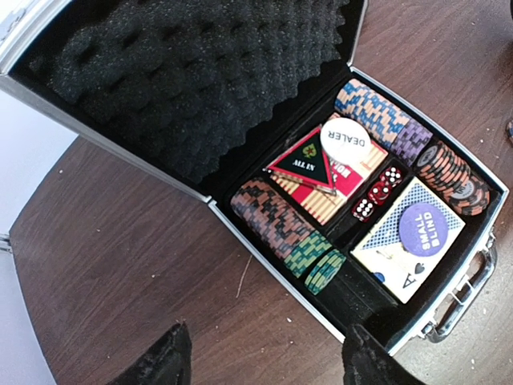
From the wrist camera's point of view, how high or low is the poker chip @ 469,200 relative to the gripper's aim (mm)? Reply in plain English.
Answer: You need 8 mm up.
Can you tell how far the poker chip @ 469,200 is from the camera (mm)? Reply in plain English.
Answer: Approximately 190 mm.
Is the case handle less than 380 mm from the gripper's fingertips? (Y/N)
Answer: Y
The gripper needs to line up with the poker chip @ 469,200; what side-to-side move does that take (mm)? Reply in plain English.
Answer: 178 mm right.
